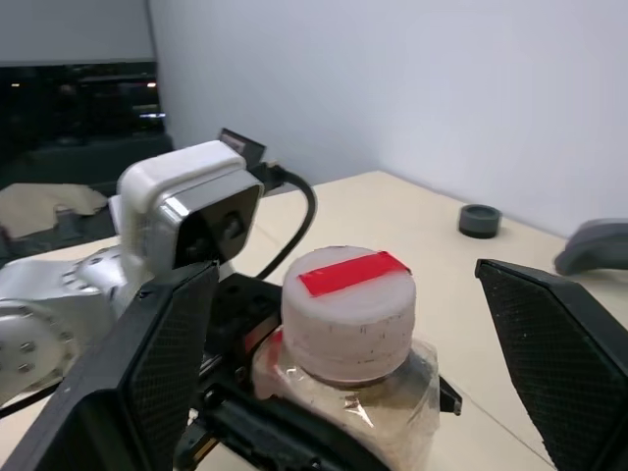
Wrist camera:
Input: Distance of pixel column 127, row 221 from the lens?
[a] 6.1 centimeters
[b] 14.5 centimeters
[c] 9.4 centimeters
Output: b
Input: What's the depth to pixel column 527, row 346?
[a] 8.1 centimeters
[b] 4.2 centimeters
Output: a
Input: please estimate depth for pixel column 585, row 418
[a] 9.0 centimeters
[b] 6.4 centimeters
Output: b
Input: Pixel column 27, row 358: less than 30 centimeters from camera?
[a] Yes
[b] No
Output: a
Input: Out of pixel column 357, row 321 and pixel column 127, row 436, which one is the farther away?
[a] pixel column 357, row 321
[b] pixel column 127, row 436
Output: a
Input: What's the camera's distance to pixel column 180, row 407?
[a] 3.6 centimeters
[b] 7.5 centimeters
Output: b
